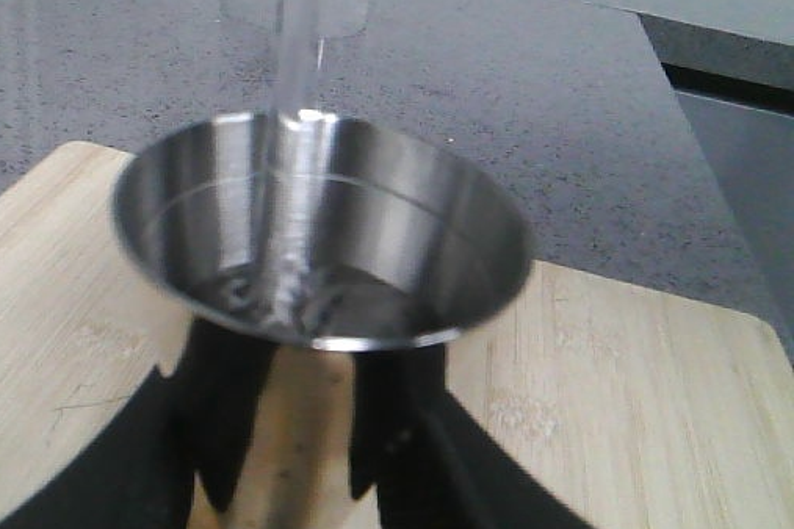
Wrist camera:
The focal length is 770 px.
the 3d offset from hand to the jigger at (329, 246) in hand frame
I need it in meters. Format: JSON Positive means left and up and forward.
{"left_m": -0.006, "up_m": 0.024, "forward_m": 0.006}

